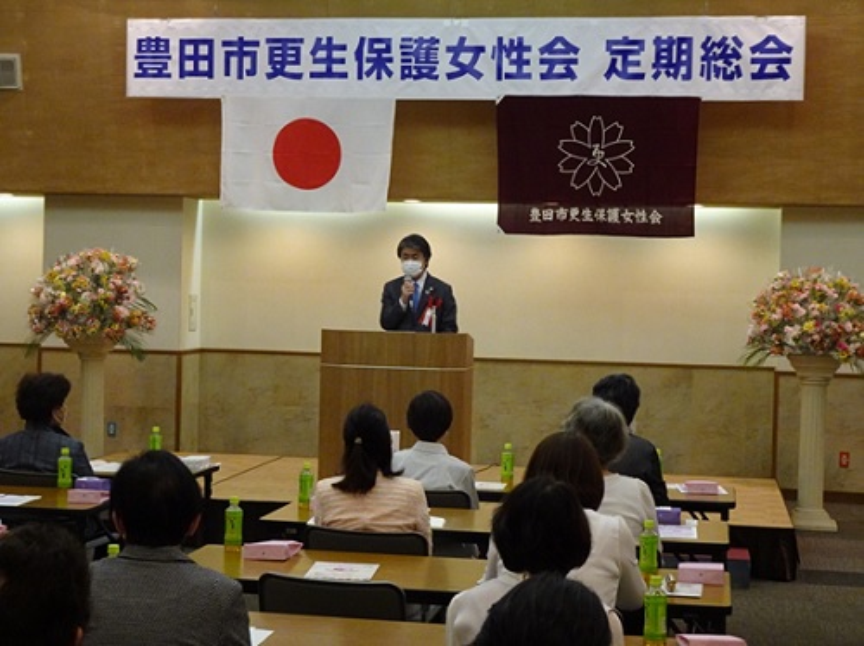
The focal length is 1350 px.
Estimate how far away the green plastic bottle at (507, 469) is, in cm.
739.3
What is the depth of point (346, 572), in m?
4.469
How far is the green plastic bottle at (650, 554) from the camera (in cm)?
452.3
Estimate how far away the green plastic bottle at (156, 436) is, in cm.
737.1
